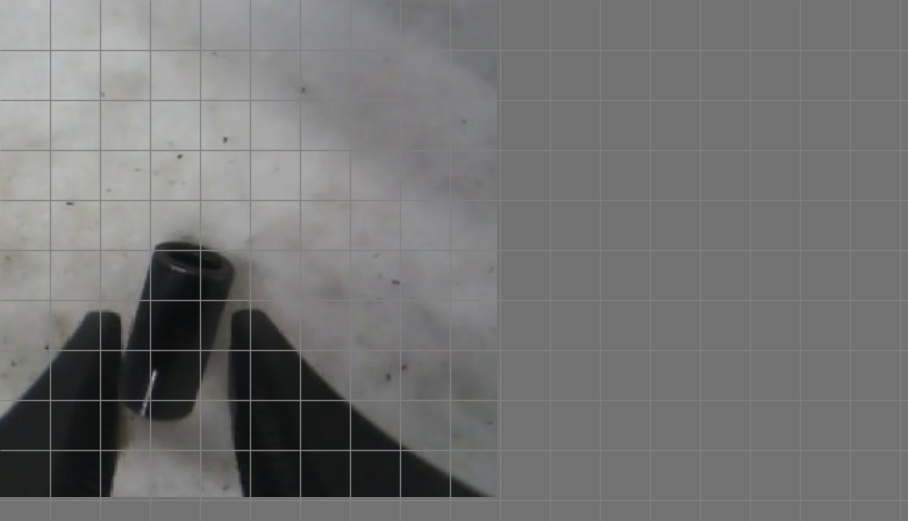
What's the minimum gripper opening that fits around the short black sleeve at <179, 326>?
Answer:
approximately 17 millimeters
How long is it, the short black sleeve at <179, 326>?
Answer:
approximately 37 millimeters
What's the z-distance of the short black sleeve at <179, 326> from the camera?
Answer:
approximately 132 millimeters
